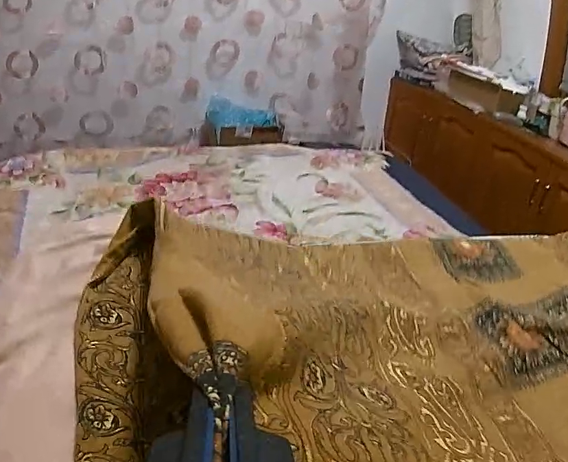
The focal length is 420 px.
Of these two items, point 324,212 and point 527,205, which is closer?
point 324,212

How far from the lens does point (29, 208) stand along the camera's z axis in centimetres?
87.5

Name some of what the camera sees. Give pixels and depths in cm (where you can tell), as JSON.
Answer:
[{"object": "mustard-brown patterned garment", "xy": [473, 357]}, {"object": "pale pink pillow", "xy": [27, 384], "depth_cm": 18.2}]

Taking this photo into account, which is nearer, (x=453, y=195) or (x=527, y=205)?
(x=527, y=205)

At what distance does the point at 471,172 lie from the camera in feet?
5.74

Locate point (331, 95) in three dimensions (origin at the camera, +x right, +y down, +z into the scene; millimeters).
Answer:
(254, -692, 2089)

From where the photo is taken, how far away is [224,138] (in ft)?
5.95

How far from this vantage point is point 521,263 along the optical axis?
1.029 ft

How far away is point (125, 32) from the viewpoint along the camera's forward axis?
5.414ft

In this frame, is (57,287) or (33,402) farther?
(57,287)

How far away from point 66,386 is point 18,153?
6.287ft

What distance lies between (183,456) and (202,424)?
13 mm

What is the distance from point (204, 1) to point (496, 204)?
4.978 feet

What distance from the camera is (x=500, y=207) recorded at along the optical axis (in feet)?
5.29

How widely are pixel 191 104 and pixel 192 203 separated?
1.06m

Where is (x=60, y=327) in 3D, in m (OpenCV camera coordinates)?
(-0.131, 0.054, 0.221)

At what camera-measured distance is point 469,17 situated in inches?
77.93

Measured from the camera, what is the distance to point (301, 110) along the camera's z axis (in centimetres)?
208.1
